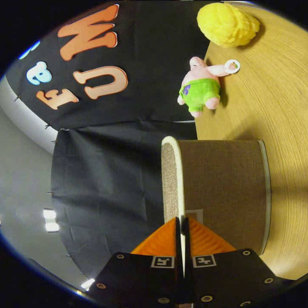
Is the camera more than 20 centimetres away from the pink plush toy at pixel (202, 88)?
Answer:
yes
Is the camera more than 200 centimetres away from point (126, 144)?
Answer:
no
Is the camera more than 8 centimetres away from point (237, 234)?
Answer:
yes
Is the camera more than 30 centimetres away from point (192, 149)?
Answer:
no
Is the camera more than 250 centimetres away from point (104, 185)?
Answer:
no
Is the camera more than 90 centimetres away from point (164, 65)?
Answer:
no
